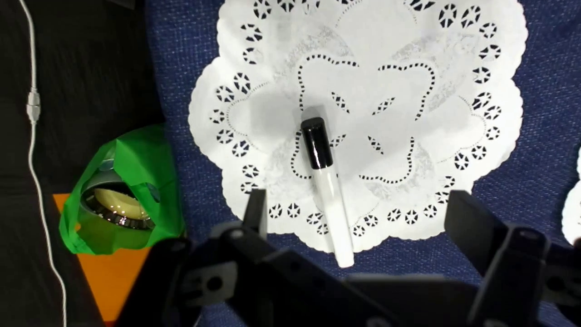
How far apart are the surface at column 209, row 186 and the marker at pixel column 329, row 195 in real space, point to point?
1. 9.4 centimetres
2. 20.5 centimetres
1
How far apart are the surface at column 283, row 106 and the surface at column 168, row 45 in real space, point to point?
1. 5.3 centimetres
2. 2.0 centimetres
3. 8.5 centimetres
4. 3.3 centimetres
3
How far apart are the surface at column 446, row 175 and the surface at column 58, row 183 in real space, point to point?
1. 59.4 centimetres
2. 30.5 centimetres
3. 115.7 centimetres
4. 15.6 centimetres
3
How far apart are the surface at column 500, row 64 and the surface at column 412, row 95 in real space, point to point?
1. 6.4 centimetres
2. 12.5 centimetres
1
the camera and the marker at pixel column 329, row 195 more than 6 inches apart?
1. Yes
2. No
1
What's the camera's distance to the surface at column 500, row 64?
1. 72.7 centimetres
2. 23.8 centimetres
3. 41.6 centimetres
2
